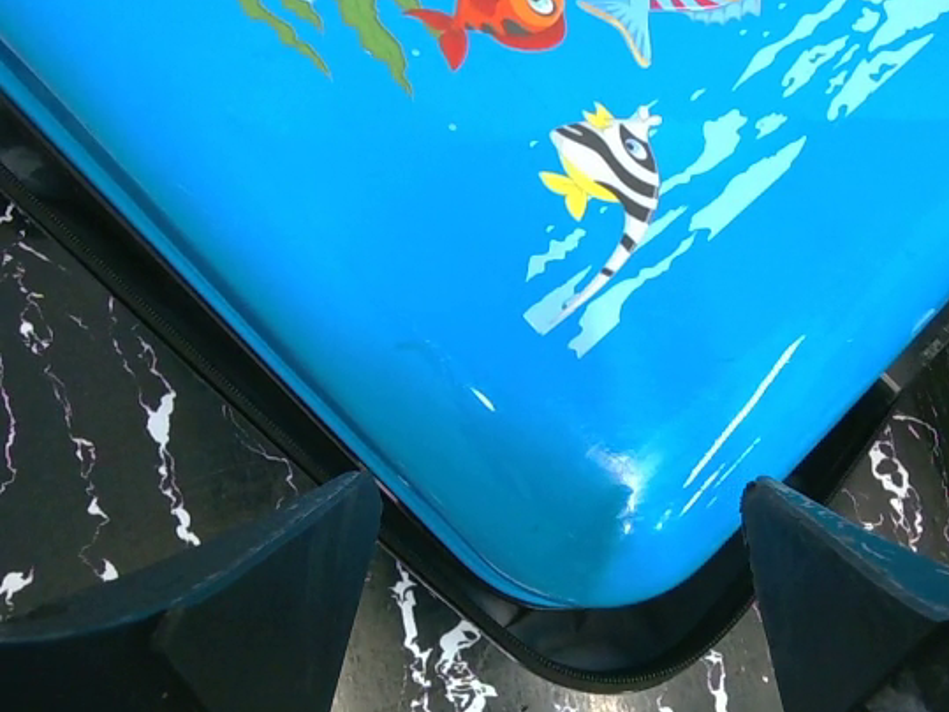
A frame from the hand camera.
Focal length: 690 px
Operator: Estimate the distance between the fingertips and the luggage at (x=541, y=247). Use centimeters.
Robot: 8.2 cm.
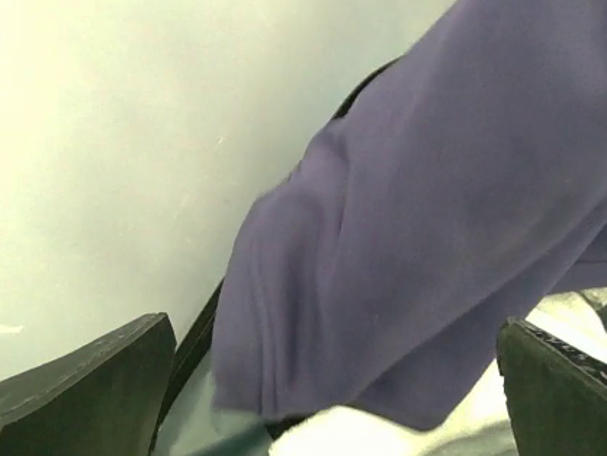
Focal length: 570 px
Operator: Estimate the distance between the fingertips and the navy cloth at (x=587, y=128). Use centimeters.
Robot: 9.3 cm.
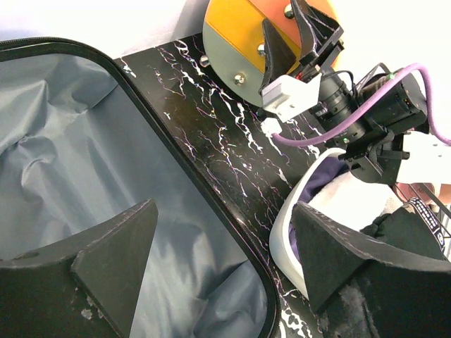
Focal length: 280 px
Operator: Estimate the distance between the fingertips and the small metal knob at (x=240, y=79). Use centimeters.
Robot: 40.1 cm.
